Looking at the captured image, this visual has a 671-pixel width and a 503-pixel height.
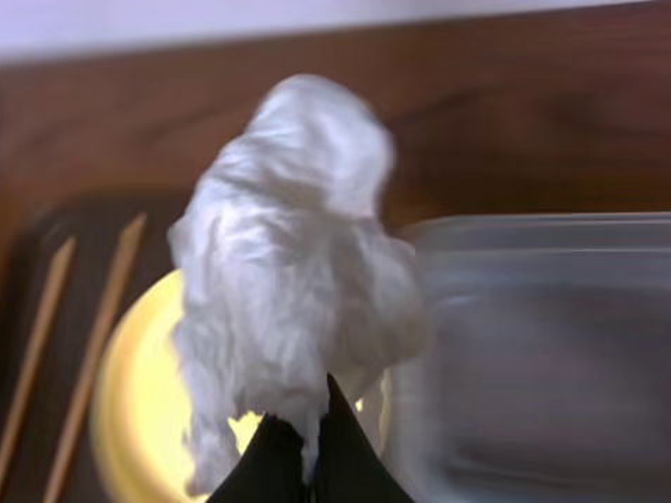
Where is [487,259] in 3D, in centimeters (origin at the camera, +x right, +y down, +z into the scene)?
(9.7, 0.5, 30.1)

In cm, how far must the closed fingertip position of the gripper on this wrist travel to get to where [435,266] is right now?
22.1

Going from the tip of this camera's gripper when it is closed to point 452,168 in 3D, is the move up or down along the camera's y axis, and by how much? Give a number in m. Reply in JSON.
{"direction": "up", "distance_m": 0.093}

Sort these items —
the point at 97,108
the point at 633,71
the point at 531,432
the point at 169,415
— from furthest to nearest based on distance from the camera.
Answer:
the point at 97,108, the point at 633,71, the point at 169,415, the point at 531,432

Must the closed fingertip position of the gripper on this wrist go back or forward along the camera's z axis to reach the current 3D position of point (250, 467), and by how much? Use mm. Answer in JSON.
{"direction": "back", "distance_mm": 32}

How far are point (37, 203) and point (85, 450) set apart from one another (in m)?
0.20

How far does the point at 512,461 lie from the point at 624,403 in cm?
7.1

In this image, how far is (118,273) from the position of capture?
0.33m

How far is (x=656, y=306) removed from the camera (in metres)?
0.28

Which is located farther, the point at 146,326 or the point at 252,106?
the point at 252,106

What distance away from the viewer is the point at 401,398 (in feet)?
0.91

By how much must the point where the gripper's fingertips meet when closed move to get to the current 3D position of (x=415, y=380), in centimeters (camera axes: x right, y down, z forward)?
(5.6, 4.4, 18.6)

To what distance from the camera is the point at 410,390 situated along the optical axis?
279 mm

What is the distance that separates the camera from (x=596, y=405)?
269mm

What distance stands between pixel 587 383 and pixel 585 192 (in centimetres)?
12.2

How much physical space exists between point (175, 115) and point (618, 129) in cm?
32.7

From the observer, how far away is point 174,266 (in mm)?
326

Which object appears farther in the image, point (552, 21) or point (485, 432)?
point (552, 21)

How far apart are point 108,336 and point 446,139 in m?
0.28

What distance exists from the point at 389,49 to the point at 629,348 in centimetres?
26.3

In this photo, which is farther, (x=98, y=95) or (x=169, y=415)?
(x=98, y=95)

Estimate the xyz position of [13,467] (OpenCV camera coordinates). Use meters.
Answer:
(-0.227, 0.152, 0.300)

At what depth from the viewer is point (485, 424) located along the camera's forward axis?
272mm

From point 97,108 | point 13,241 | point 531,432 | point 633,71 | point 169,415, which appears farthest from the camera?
point 97,108

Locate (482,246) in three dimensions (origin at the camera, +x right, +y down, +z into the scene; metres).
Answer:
(0.095, -0.003, 0.303)

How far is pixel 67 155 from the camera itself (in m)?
0.37

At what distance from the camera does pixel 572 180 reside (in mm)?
311
